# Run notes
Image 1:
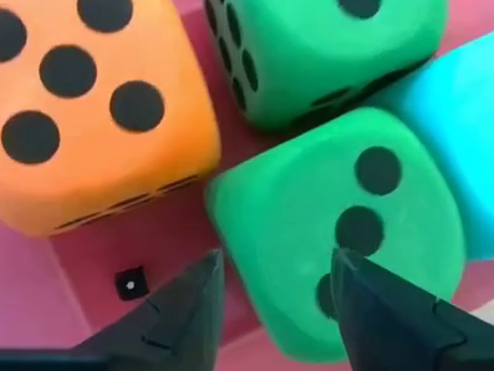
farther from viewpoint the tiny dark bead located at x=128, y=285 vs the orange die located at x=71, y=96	The tiny dark bead.
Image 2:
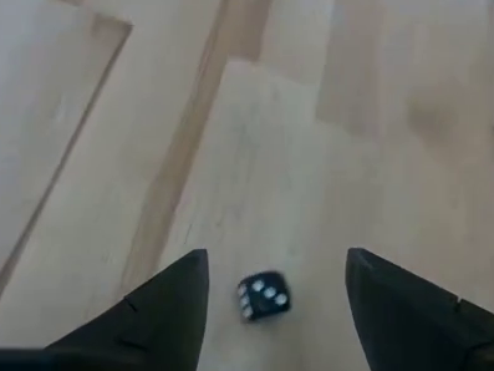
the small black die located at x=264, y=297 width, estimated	17 mm.
